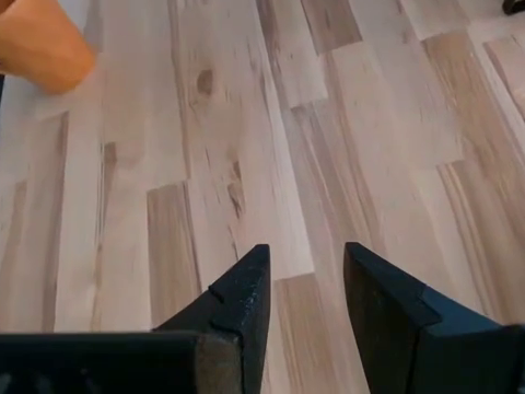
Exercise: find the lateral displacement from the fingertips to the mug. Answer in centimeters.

left: 23.6 cm

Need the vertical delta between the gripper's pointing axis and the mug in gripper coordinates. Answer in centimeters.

up: 8.5 cm

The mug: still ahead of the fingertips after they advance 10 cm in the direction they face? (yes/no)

yes

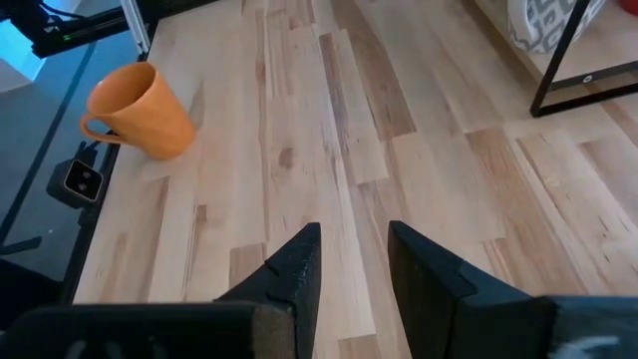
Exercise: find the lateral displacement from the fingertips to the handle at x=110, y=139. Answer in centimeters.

left: 28.6 cm

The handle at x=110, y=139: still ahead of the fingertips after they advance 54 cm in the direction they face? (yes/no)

no

